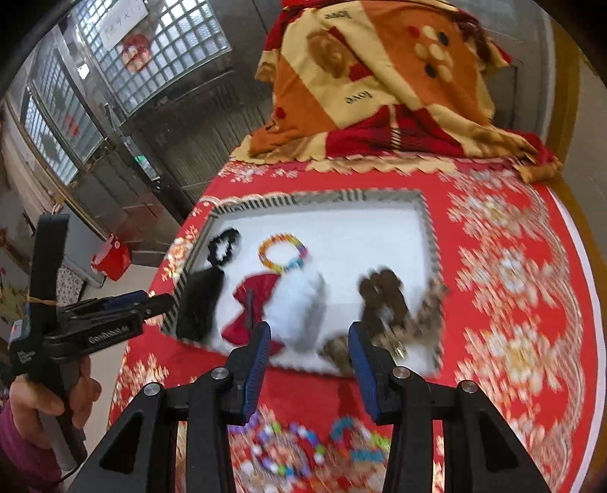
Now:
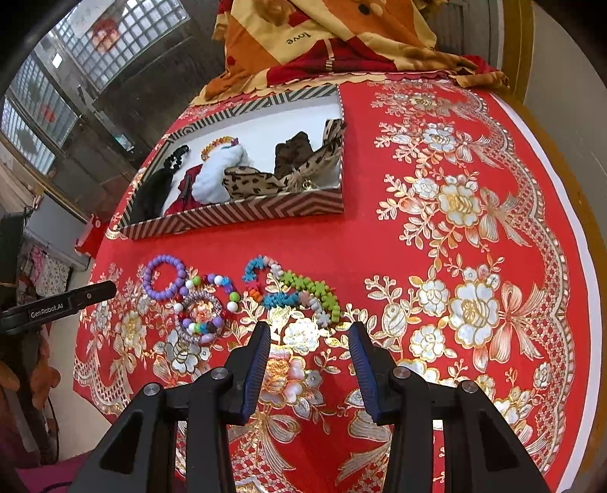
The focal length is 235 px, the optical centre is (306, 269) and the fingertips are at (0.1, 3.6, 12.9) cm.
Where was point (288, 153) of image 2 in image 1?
[376, 299]
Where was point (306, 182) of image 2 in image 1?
[401, 348]
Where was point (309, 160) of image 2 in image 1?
[406, 327]
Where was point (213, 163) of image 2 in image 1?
[288, 295]
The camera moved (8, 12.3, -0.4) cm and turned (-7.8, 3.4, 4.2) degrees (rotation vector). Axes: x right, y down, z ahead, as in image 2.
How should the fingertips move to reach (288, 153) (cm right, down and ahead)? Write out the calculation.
Same point in image 1: (376, 299)
Lens distortion: too large to triangulate
Estimated depth ≈ 23.0 cm
Right of the camera ≈ -1.9 cm
Down from the camera ≈ -12.5 cm
From the fingertips = (right, down, depth) - fingertips = (-1.9, -12.5, 23.0) - (0.1, 3.6, 12.9) = (-2.0, -16.1, 10.1) cm
Between the fingers? no
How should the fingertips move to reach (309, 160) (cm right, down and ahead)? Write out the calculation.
Same point in image 1: (406, 327)
Lens distortion: too large to triangulate
Estimated depth ≈ 20.7 cm
Right of the camera ≈ 0.3 cm
Down from the camera ≈ -10.3 cm
From the fingertips = (right, down, depth) - fingertips = (0.3, -10.3, 20.7) - (0.1, 3.6, 12.9) = (0.2, -13.9, 7.8) cm
Between the fingers? no
